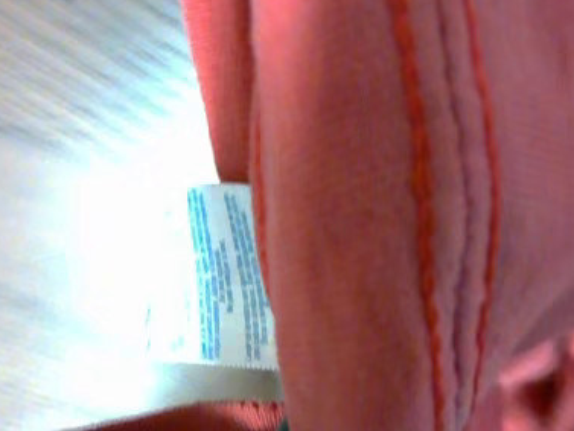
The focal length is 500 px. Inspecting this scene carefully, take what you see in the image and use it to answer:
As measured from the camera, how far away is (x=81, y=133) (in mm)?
165

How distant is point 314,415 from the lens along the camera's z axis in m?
0.072

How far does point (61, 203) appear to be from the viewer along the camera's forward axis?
0.584ft

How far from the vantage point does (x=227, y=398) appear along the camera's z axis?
0.217 m

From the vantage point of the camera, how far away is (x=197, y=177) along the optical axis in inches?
6.60

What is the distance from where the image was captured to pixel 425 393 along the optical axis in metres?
0.068

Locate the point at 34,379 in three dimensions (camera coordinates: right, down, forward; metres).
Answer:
(-0.103, 0.068, 0.221)

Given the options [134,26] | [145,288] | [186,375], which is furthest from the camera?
[186,375]

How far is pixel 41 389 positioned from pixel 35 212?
87 millimetres

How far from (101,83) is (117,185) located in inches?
1.32

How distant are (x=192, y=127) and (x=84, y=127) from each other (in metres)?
0.033

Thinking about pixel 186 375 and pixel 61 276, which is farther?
pixel 186 375

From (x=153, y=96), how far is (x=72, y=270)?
0.247ft

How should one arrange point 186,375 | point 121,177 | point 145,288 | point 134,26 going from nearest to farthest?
1. point 134,26
2. point 121,177
3. point 145,288
4. point 186,375

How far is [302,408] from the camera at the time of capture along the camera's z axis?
7.1 cm

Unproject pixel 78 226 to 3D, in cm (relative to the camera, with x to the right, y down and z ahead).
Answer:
(-7.0, 0.4, 18.2)

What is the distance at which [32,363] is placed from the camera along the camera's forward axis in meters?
0.216

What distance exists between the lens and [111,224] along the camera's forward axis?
180 millimetres

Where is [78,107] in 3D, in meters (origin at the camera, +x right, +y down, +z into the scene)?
(-0.062, -0.033, 0.161)

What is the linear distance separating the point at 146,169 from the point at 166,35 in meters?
0.044

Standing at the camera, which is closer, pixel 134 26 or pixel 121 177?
pixel 134 26

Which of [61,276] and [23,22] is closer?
[23,22]

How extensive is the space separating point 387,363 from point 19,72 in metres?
0.143
